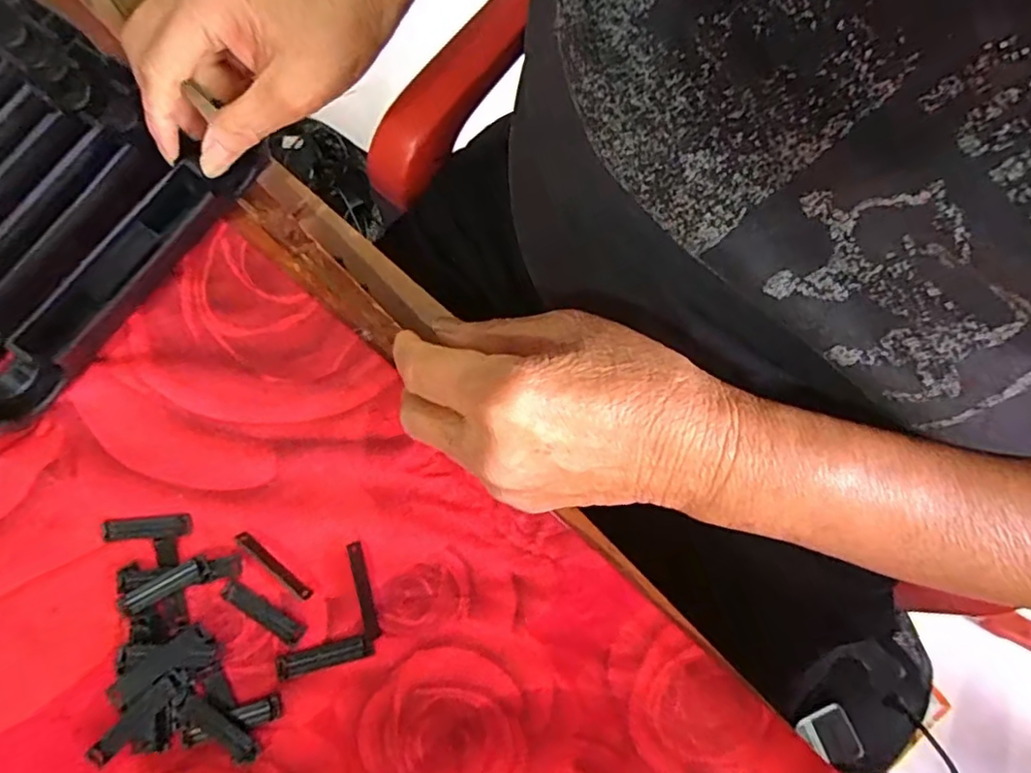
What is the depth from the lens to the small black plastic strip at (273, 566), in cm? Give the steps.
Opposite edges: (238, 534), (310, 597)
True size parallel to the image plane ~ 4.7 cm
Size in pixels = sqrt((310 - 238)**2 + (597 - 534)**2) = 96 px
Focal length ~ 600 px
Distance = focal length * true size / size in pixels = 600 * 4.7 / 96 = 29.4 cm
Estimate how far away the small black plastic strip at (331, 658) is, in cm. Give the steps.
Opposite edges: (276, 669), (372, 642)
True size parallel to the image plane ~ 4.7 cm
Size in pixels = sqrt((372 - 276)**2 + (669 - 642)**2) = 100 px
Distance = focal length * true size / size in pixels = 600 * 4.7 / 100 = 28.2 cm
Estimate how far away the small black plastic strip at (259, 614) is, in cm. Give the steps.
Opposite edges: (226, 584), (301, 638)
True size parallel to the image plane ~ 4.5 cm
Size in pixels = sqrt((301 - 226)**2 + (638 - 584)**2) = 92 px
Distance = focal length * true size / size in pixels = 600 * 4.5 / 92 = 29.3 cm
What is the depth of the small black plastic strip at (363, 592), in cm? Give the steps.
Opposite edges: (355, 541), (373, 643)
True size parallel to the image plane ~ 5.0 cm
Size in pixels = sqrt((373 - 355)**2 + (643 - 541)**2) = 104 px
Distance = focal length * true size / size in pixels = 600 * 5.0 / 104 = 28.8 cm
